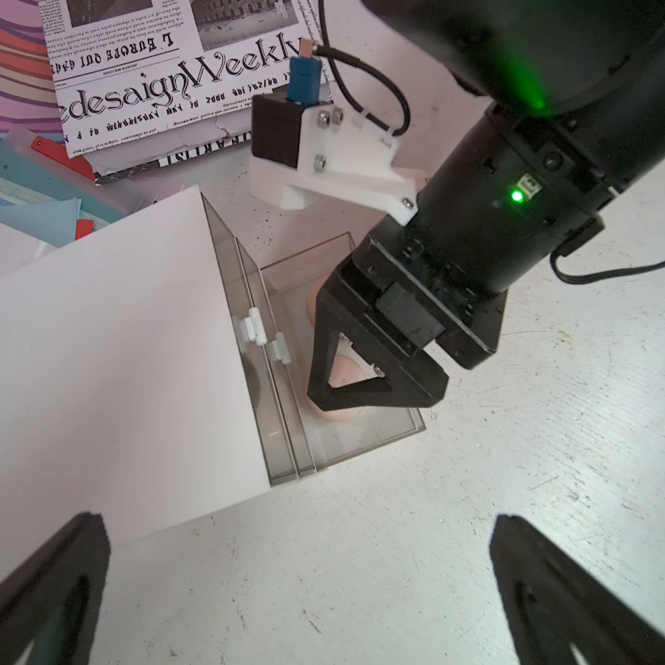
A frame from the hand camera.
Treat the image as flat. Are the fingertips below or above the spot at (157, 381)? below
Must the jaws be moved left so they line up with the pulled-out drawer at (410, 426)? no
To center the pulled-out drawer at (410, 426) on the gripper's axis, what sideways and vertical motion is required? right: 7.4 centimetres, down: 10.6 centimetres
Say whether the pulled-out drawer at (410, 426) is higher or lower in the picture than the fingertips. higher
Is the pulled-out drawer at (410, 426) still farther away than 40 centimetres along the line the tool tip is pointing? no
